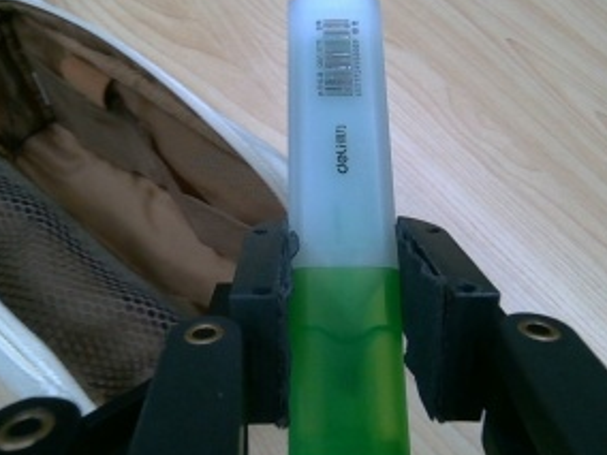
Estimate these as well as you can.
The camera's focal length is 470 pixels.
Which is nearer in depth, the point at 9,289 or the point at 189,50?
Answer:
The point at 9,289.
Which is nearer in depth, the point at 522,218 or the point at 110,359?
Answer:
The point at 110,359.
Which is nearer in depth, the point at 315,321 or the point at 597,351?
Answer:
The point at 315,321.
